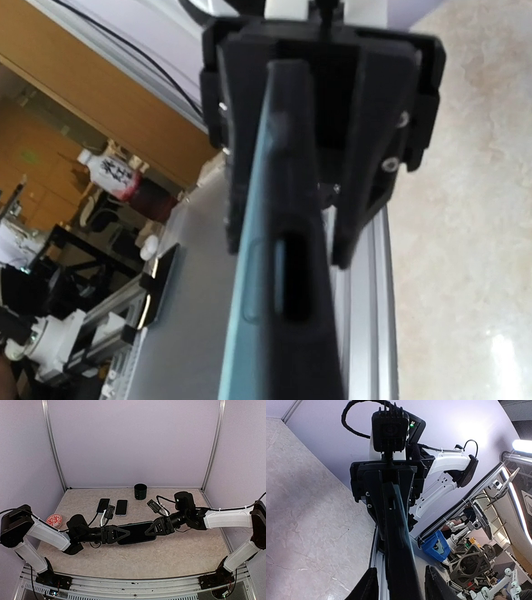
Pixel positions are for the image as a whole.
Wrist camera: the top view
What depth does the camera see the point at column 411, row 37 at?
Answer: roughly 17.5 centimetres
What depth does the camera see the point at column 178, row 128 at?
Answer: roughly 169.1 centimetres
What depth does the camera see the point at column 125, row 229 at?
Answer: roughly 351.1 centimetres
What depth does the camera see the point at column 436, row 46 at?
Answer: roughly 17.1 centimetres
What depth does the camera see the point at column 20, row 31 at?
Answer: roughly 143.2 centimetres
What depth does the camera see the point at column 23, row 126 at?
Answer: roughly 520.2 centimetres
